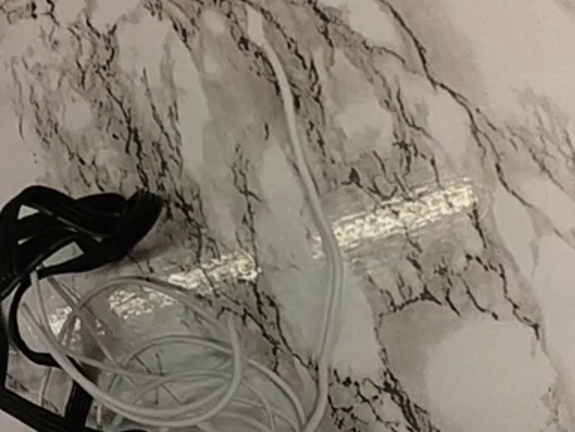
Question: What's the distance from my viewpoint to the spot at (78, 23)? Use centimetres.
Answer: Roughly 15.7 cm from the viewpoint.

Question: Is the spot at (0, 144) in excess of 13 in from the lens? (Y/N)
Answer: N.

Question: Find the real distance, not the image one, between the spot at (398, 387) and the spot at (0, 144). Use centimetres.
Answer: Close to 15.1 cm.

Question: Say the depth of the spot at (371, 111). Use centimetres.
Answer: Somewhere near 15.5 cm.

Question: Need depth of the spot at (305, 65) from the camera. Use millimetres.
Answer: The spot at (305, 65) sits about 156 mm away.

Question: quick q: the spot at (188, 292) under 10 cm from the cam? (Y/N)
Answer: N.

